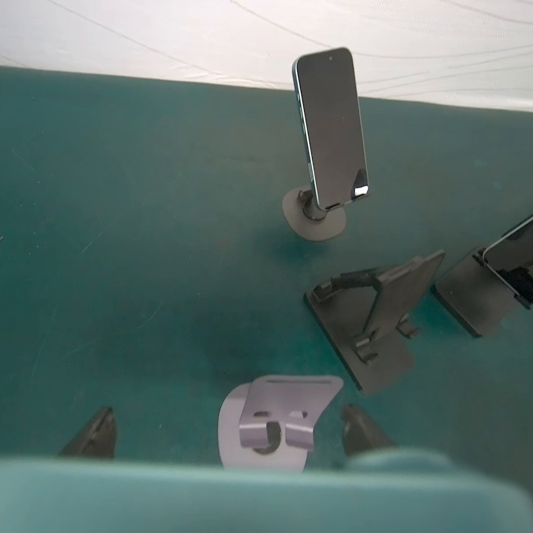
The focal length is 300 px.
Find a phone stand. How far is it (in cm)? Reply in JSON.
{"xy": [316, 224], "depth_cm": 39.1}
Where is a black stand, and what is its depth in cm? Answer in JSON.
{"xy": [476, 296], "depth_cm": 35.2}
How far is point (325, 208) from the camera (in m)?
0.327
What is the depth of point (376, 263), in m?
0.373
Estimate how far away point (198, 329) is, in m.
0.318
